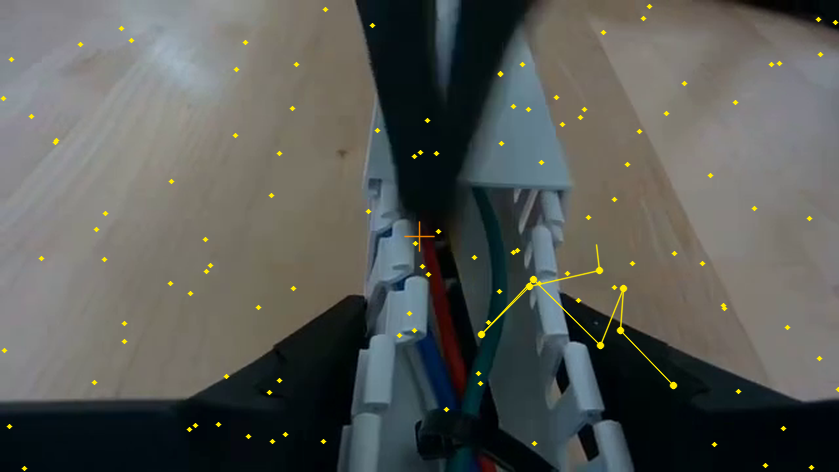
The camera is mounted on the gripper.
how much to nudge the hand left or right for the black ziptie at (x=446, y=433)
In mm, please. left by 5
